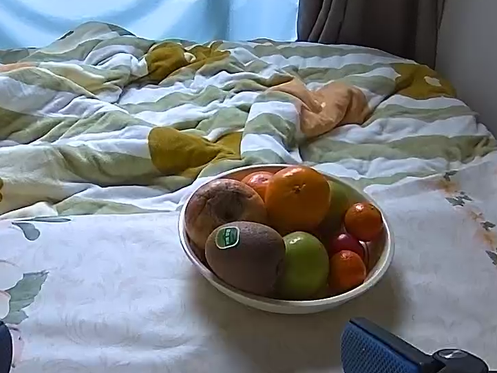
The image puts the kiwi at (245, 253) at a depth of 379 millimetres.
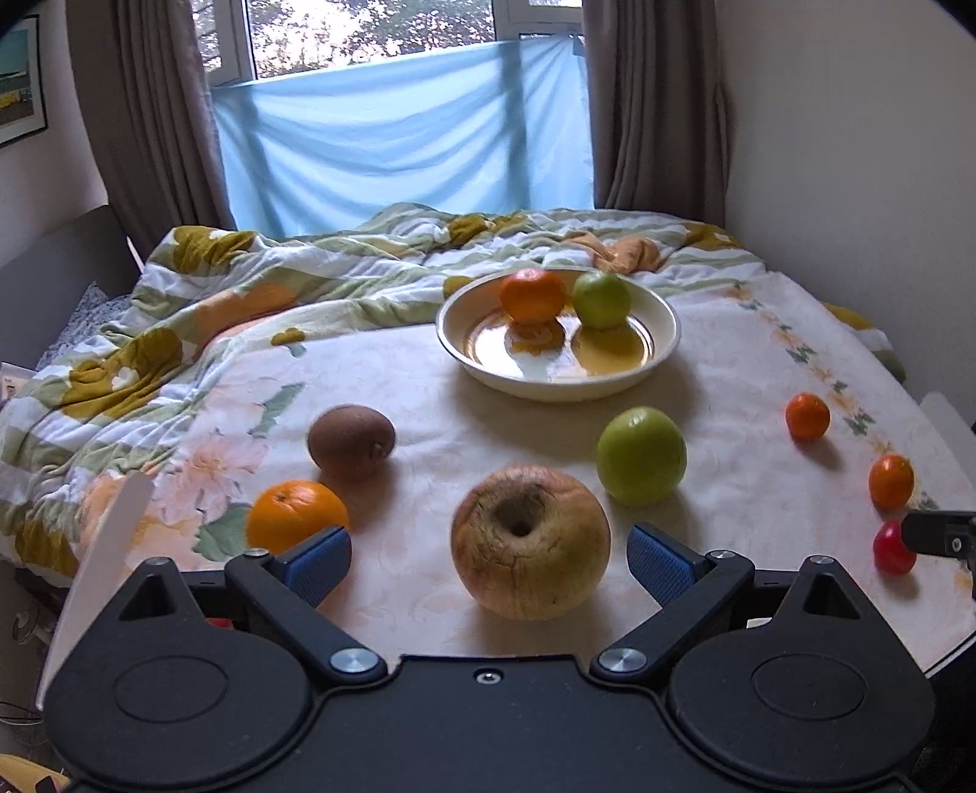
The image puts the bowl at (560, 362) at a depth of 352 millimetres.
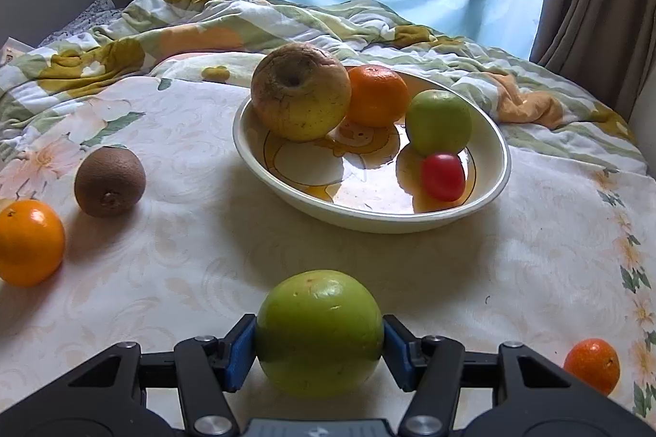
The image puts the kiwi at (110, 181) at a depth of 196 millimetres.
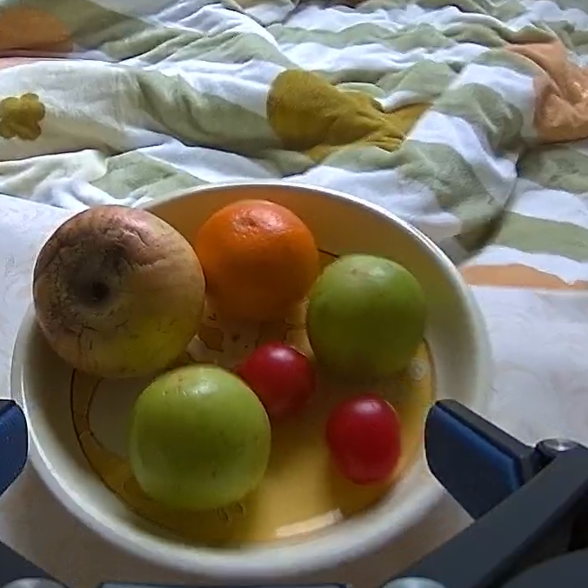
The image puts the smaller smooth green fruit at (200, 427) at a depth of 213 millimetres.
